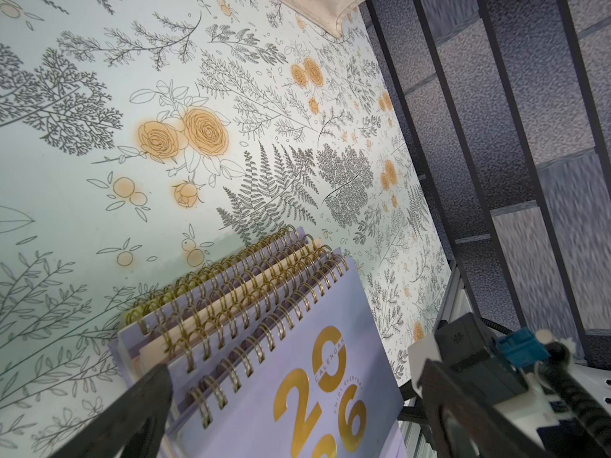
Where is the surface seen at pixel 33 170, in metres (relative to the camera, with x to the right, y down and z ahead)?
(-0.142, -0.029, 0.127)

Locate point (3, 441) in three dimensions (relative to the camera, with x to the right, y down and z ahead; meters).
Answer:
(-0.129, 0.085, 0.104)

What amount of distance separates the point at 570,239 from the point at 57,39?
0.787 metres

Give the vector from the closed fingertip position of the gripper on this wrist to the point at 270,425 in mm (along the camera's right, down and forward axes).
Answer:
(-13, 41, 31)

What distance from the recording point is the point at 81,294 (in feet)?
0.434

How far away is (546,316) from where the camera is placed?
60.1 centimetres

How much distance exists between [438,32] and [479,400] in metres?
0.666

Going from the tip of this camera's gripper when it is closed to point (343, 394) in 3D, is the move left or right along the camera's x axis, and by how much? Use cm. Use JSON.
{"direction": "right", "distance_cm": 2.8}

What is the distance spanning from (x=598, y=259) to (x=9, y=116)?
823mm

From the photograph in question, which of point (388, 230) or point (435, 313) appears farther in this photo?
point (435, 313)

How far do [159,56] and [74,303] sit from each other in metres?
0.173

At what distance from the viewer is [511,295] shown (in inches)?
24.60

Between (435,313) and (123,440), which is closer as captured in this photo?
(123,440)

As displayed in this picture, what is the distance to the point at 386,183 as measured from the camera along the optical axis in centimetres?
45.9

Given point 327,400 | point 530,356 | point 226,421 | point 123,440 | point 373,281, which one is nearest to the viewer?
point 123,440

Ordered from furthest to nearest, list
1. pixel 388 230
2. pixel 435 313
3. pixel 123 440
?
pixel 435 313, pixel 388 230, pixel 123 440

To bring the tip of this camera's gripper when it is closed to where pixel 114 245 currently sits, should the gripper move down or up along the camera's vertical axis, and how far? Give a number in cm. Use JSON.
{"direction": "up", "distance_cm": 4.0}

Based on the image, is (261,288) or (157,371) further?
(261,288)

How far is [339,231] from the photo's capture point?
0.322 metres

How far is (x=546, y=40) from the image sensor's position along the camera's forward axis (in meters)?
0.461

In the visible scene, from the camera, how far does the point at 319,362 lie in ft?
0.524

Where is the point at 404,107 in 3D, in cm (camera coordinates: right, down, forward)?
(23.1, -26.8, 61.7)

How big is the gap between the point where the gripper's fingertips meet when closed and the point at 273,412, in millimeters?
50

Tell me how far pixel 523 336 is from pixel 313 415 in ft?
0.384

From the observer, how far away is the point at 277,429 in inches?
5.04

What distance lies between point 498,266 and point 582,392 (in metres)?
0.596

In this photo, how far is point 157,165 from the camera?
0.175 metres
